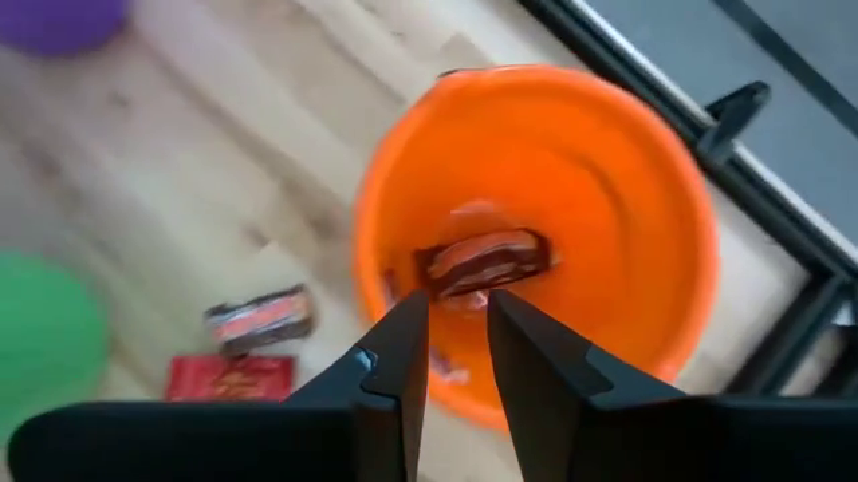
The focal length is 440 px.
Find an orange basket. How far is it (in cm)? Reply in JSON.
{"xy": [528, 139], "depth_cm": 24.9}
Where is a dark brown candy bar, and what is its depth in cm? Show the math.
Position in the image: (496, 259)
Endpoints: (418, 277), (549, 245)
Size in the image = sqrt((549 - 418)^2 + (277 - 245)^2) = 135 px
Real size ≈ 9.5 cm
Depth = focal length * real size / size in the image = 440 * 9.5 / 135 = 31.0 cm
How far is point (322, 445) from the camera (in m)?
0.036
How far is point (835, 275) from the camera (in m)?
0.327
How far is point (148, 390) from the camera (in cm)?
29.7
